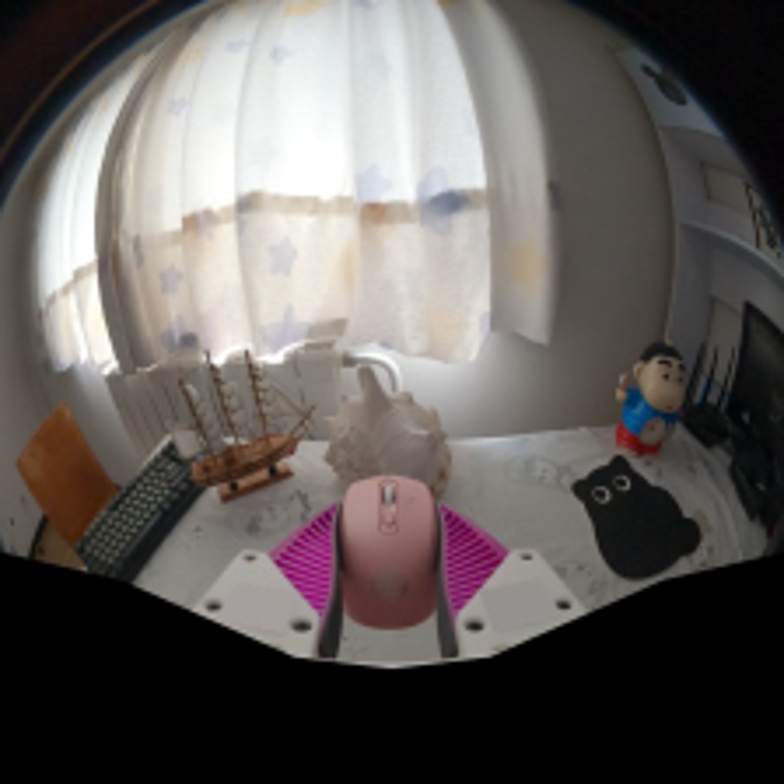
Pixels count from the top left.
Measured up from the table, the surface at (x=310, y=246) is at 13.1 inches.
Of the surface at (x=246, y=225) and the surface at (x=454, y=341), the surface at (x=246, y=225) is higher.
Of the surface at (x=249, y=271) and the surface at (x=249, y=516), the surface at (x=249, y=271) is higher.
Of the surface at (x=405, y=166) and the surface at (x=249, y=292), the surface at (x=405, y=166) is higher.
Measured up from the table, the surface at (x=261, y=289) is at 10.3 inches.
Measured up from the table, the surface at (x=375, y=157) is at 19.9 inches.
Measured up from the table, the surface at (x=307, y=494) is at 0.0 inches.
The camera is 13.9 inches above the table.
